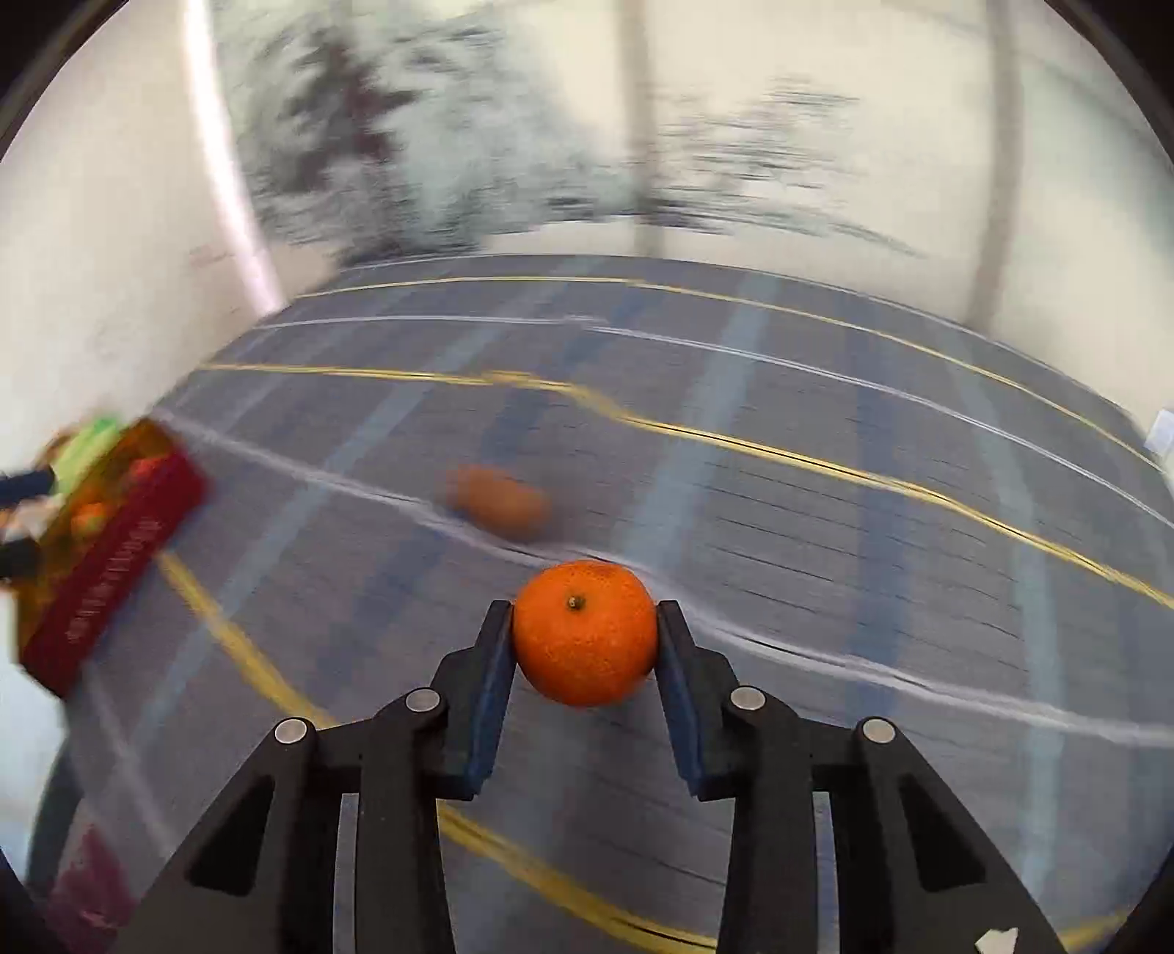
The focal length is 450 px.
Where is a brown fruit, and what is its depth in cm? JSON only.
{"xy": [499, 505], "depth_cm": 19.1}
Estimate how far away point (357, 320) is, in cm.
44.4
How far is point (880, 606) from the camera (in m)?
0.155
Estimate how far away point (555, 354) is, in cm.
31.5
